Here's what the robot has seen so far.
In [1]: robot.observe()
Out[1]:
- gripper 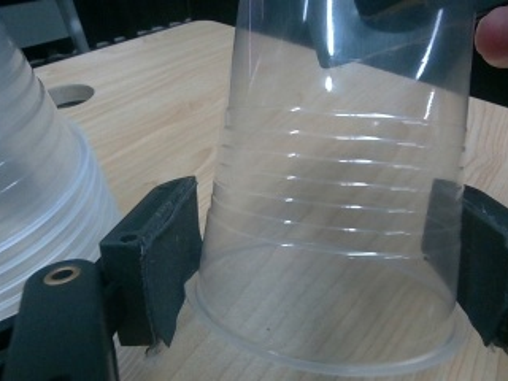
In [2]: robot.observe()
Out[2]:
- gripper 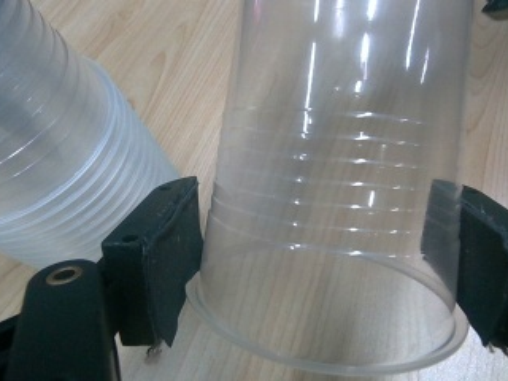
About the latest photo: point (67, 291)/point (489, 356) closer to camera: point (67, 291)
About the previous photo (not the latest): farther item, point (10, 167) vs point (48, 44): point (48, 44)
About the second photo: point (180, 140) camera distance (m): 0.225
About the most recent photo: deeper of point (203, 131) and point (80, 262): point (203, 131)
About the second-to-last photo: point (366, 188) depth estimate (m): 0.071
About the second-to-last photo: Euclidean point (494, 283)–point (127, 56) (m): 0.425
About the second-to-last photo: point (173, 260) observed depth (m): 0.083
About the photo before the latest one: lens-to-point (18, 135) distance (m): 0.080
